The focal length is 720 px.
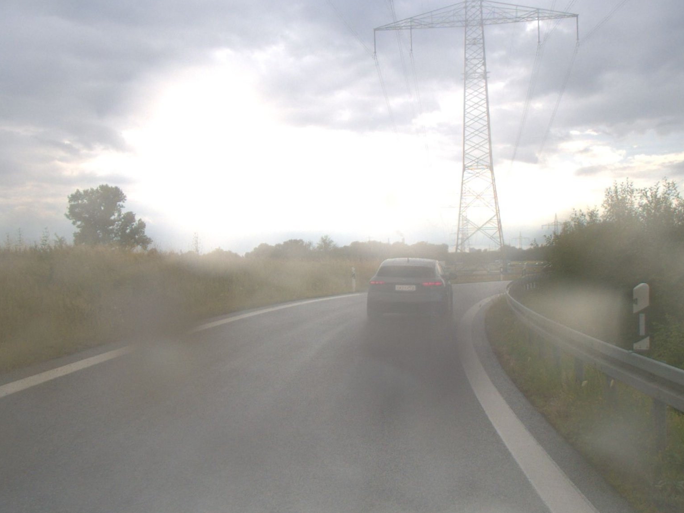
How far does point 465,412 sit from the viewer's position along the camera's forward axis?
24.1 feet

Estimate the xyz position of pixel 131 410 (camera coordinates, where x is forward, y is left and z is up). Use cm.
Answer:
(695, 201, -140)

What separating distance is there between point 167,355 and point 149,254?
22713mm

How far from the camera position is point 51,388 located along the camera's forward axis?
8236 mm

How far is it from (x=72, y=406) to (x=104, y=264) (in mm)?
17458

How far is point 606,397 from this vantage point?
7283 millimetres

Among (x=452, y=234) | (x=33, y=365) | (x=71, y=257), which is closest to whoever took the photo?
(x=33, y=365)

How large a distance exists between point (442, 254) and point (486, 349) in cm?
227

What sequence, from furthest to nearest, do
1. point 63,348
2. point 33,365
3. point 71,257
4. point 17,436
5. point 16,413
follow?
point 71,257, point 63,348, point 33,365, point 16,413, point 17,436

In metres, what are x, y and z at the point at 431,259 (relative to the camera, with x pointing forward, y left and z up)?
(14.38, -1.79, -0.07)

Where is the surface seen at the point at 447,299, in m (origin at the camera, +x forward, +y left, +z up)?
(14.37, -2.10, -0.82)

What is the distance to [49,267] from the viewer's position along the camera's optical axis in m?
23.6

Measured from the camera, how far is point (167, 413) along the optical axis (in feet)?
22.8

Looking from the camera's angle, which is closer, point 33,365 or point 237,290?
point 33,365

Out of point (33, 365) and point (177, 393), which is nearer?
point (177, 393)

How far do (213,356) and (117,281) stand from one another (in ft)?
50.2

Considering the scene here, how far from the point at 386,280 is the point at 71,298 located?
30.9 feet

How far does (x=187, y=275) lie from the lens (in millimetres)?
28533

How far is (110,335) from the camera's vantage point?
13.8 metres

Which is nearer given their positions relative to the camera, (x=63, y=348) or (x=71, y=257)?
(x=63, y=348)

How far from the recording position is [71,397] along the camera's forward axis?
771 centimetres

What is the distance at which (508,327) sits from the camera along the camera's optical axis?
1405cm

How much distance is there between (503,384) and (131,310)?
561 inches
